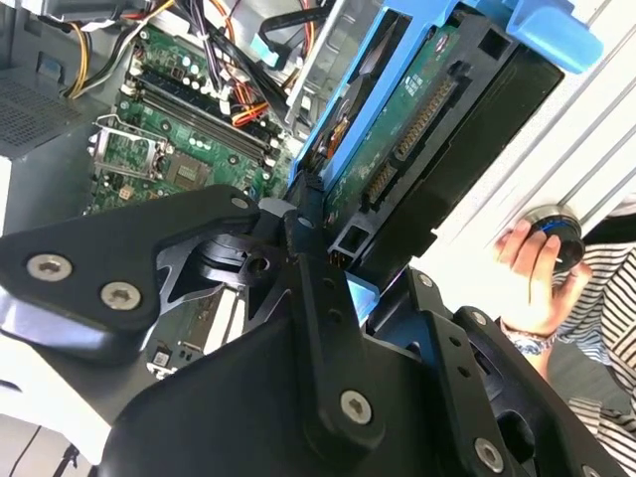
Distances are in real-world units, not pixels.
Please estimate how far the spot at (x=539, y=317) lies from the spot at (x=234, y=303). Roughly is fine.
36 cm
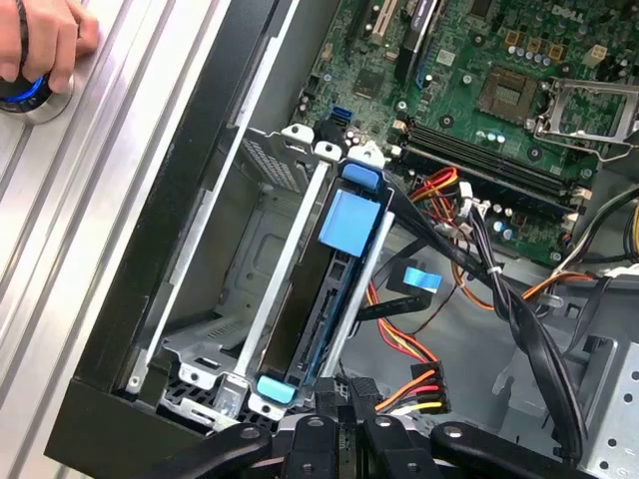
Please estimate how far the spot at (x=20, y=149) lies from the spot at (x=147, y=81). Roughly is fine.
14 cm
